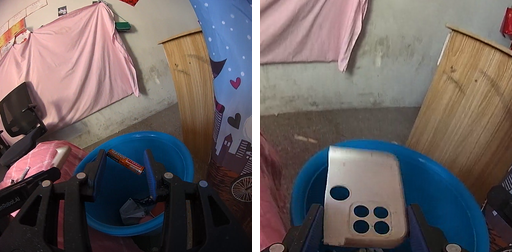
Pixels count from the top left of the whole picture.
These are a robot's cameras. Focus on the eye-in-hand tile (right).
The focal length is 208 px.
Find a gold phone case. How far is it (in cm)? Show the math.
Position in the image: (362, 194)
Endpoints: (324, 196), (404, 199)
Span in the image = sqrt((404 - 324)^2 + (199 - 196)^2) = 80 px
Real span: about 4.9 cm
Distance from the camera = focal length * real span / span in the image = 208 * 4.9 / 80 = 12.7 cm
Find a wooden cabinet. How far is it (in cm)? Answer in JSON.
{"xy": [480, 111], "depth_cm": 52.0}
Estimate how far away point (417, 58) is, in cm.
144.6
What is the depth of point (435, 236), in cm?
8.5
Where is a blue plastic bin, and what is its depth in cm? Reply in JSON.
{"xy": [450, 194], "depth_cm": 31.6}
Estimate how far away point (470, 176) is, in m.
0.587
